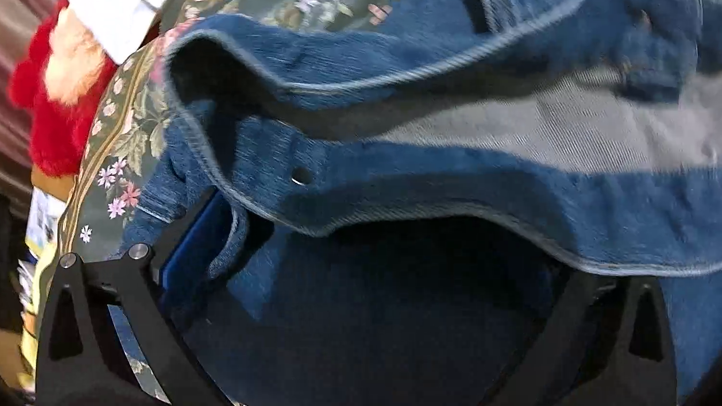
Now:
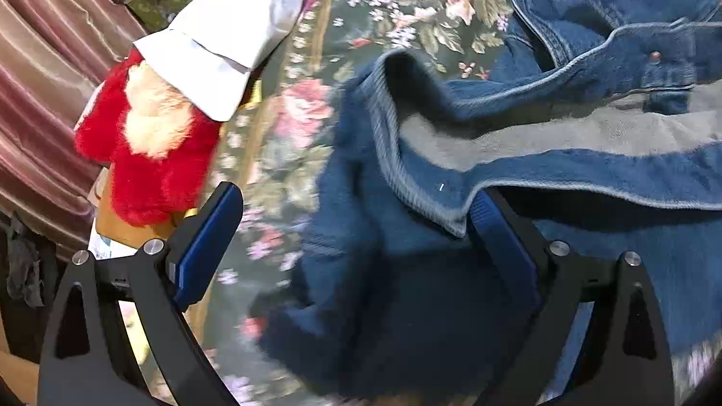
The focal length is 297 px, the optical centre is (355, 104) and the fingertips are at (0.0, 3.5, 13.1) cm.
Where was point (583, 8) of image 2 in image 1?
out of view
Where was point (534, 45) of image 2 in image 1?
out of view
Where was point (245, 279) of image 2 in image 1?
[105, 240]
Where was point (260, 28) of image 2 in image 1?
out of view
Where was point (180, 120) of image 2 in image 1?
[92, 63]
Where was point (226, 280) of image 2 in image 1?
[87, 237]
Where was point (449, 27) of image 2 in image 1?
out of view
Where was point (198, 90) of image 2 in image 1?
[108, 32]
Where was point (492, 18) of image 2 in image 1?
out of view
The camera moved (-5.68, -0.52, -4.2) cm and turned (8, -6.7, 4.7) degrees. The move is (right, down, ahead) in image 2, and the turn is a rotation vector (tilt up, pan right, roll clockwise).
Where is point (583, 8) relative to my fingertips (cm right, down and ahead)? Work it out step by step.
Same point in image 1: out of view, so can't triangulate
Depth by eye ~ 15.5 cm
Right of the camera ~ 16.0 cm
Down from the camera ~ -6.7 cm
From the fingertips = (right, down, depth) - fingertips = (16.0, -6.7, 15.5) - (0.0, 3.5, 13.1) = (16.0, -10.2, 2.4) cm
Between the fingers? no
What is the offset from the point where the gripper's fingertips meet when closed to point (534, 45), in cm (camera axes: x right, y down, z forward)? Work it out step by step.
Same point in image 1: out of view, so can't triangulate
Depth by eye ~ 16.7 cm
Right of the camera ~ 11.7 cm
Down from the camera ~ -3.9 cm
From the fingertips = (right, down, depth) - fingertips = (11.7, -3.9, 16.7) - (0.0, 3.5, 13.1) = (11.7, -7.4, 3.6) cm
Between the fingers? no
